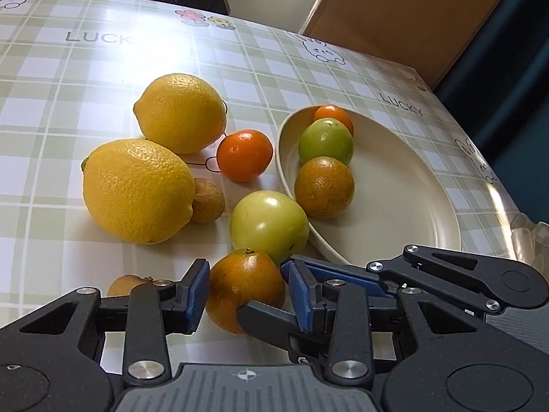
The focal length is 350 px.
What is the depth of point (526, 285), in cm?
12.7
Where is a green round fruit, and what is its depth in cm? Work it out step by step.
Location: (327, 138)
Edges: (299, 140), (353, 142)
Apparent size = sqrt((353 - 299)^2 + (142 - 140)^2) = 54 px
Real size ≈ 4.4 cm
Depth = focal length * real size / apparent size = 350 * 4.4 / 54 = 28.5 cm
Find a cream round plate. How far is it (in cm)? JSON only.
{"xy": [399, 206], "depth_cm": 30.8}
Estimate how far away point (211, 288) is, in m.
0.148
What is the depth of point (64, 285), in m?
0.163
